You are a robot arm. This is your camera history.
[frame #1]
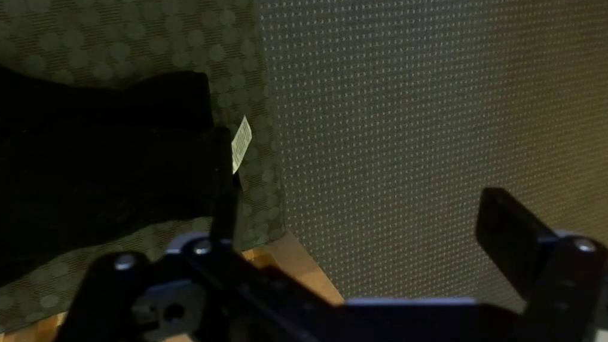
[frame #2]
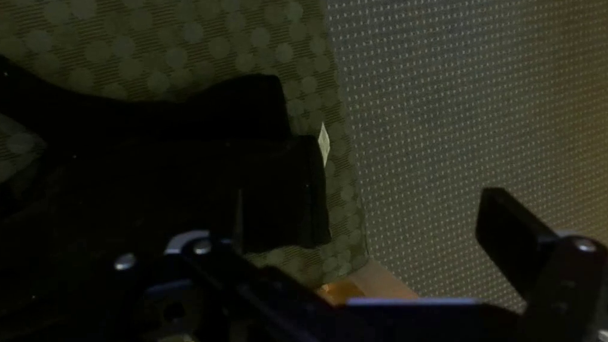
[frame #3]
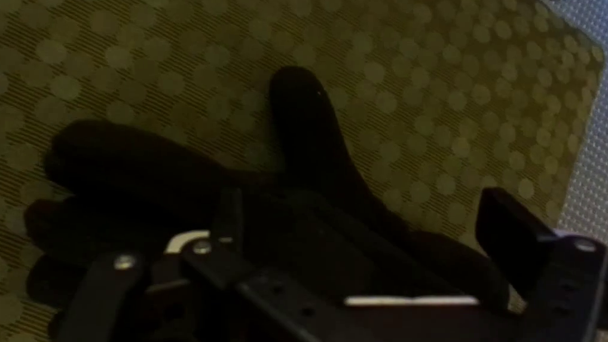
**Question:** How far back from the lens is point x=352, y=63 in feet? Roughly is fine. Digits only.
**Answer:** 1

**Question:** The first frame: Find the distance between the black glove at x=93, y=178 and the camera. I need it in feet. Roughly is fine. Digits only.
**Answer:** 1

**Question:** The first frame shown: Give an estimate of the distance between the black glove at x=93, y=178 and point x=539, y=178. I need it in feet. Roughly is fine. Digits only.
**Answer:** 6

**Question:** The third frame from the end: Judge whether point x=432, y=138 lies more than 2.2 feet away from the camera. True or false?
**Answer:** true

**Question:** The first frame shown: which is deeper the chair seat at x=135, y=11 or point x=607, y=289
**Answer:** chair seat at x=135, y=11

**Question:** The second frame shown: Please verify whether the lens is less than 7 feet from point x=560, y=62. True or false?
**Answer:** true

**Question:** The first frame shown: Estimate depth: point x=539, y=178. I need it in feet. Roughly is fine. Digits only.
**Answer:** 5

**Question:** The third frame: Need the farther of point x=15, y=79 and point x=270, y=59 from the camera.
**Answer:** point x=270, y=59

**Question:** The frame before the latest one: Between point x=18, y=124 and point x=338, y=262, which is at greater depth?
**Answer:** point x=338, y=262

